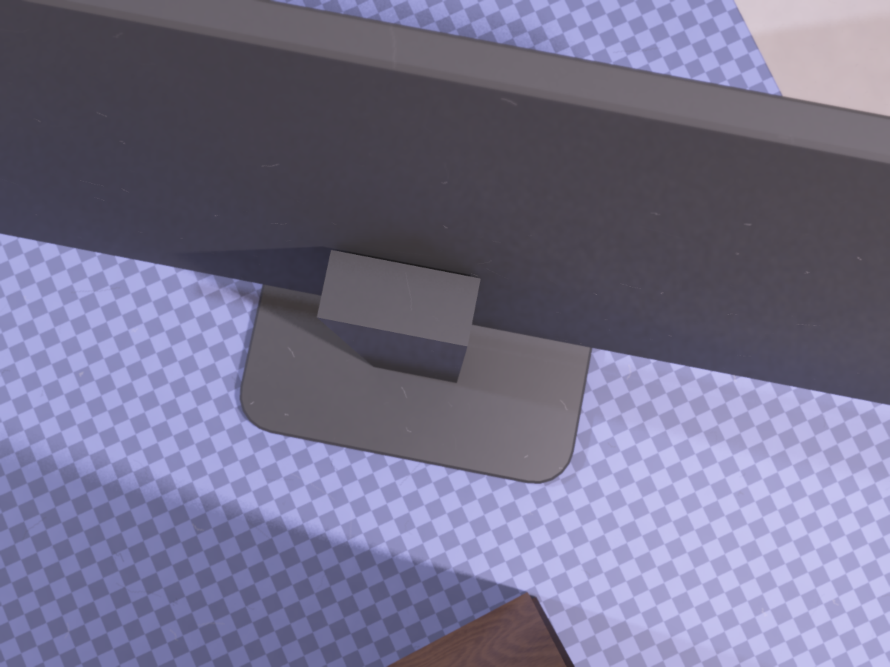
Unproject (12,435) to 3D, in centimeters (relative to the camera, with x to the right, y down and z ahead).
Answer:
(-28.2, 6.7, 60.6)

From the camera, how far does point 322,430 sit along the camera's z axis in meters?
0.597

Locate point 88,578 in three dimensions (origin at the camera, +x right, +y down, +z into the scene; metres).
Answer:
(-0.229, 0.158, 0.597)

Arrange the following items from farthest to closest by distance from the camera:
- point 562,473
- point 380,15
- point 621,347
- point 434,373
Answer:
point 380,15 > point 562,473 > point 434,373 > point 621,347

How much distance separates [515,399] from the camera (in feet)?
1.966

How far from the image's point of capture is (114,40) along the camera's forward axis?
6.55 inches

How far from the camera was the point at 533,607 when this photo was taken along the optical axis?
1.793 ft

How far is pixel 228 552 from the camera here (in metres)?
0.599

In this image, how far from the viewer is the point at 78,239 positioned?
0.458 meters

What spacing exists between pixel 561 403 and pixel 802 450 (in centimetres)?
16.1

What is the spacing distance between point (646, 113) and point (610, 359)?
0.468 meters

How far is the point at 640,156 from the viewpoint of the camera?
174 millimetres

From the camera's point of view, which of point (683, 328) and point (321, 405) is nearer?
point (683, 328)

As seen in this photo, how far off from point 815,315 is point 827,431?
0.351m

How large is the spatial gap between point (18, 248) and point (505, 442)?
1.141 feet

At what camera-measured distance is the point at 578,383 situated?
60.0 centimetres

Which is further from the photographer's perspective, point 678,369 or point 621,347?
point 678,369
